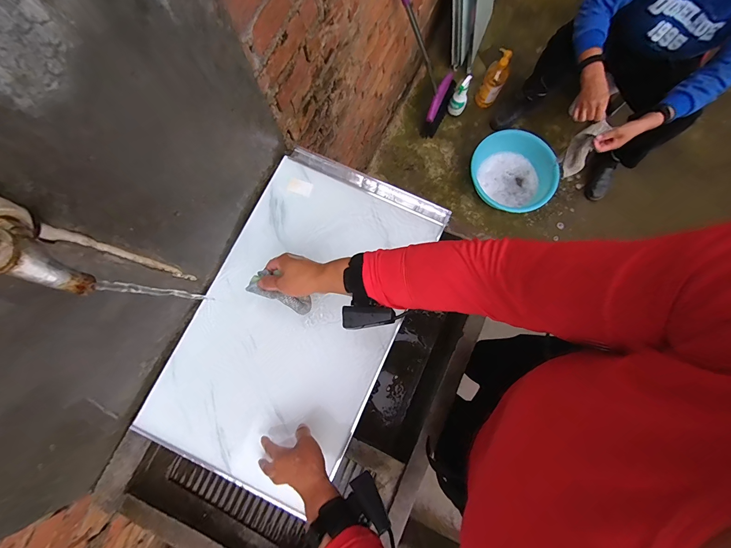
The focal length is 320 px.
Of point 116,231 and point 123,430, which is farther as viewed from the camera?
point 123,430

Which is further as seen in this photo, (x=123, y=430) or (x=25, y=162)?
(x=123, y=430)

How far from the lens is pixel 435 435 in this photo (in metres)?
0.59

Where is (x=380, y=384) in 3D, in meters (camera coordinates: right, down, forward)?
(0.036, 0.273, 0.791)

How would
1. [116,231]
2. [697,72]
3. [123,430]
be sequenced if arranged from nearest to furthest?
[116,231]
[123,430]
[697,72]

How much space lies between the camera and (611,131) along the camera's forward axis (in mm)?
1017

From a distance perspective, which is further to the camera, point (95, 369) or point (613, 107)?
point (613, 107)

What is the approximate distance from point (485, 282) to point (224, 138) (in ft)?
1.45

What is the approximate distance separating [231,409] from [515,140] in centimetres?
154.3

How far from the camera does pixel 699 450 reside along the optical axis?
15.4 centimetres

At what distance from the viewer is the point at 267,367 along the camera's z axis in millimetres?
609

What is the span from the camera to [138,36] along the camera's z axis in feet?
1.04

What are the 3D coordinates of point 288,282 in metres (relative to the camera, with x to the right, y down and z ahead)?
(-0.112, 0.013, 0.470)

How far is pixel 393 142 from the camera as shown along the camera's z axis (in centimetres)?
156.3

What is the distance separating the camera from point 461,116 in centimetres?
158.1

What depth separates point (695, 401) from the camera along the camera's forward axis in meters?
0.16

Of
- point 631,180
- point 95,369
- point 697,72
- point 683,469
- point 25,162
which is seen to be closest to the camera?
point 683,469

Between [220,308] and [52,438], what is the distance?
0.937 feet

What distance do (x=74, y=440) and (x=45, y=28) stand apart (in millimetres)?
552

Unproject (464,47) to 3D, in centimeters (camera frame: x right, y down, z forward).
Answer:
(44.3, -101.4, 144.0)

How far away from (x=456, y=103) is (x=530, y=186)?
1.713 feet

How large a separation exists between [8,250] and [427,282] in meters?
0.35

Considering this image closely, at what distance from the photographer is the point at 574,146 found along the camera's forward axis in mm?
1118
